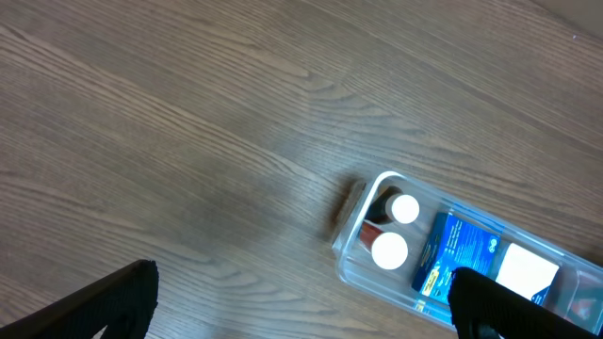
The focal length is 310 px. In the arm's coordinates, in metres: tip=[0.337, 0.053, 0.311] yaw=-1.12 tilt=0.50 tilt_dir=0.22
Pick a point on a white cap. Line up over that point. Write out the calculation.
White cap: at (390, 248)
Spot straight below the gripper: (272, 202)
Offset right in the image ≈ 0.106 m
Offset up in the image ≈ -0.032 m
Image right, in the arm's axes = (cos(yaw), sin(yaw)) = (cos(-1.12), sin(-1.12)) = (0.436, -0.900)
Image up, in the arm's axes = (-sin(yaw), cos(yaw)) = (0.900, 0.436)
Move = offset right × image right + offset up × image up = 0.106 × (0.436, -0.900) + (-0.032) × (0.900, 0.436) = (0.017, -0.109) m
Target = tip + move = (0.337, 0.053) + (0.017, -0.109) = (0.354, -0.056) m
Distance to move = √(0.017² + (-0.109)²) = 0.110 m
Lined up to begin with (within 0.02 m)? 0.110 ≥ 0.02, so no
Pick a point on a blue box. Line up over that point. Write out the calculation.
Blue box: at (462, 246)
Spot straight below the gripper: (272, 202)
Offset right in the image ≈ 0.248 m
Offset up in the image ≈ -0.056 m
Image right, in the arm's axes = (cos(yaw), sin(yaw)) = (cos(-1.12), sin(-1.12)) = (0.436, -0.900)
Image up, in the arm's axes = (-sin(yaw), cos(yaw)) = (0.900, 0.436)
Move = offset right × image right + offset up × image up = 0.248 × (0.436, -0.900) + (-0.056) × (0.900, 0.436) = (0.058, -0.248) m
Target = tip + move = (0.337, 0.053) + (0.058, -0.248) = (0.395, -0.195) m
Distance to move = √(0.058² + (-0.248)²) = 0.255 m
Lined up to begin with (within 0.02 m)? 0.255 ≥ 0.02, so no
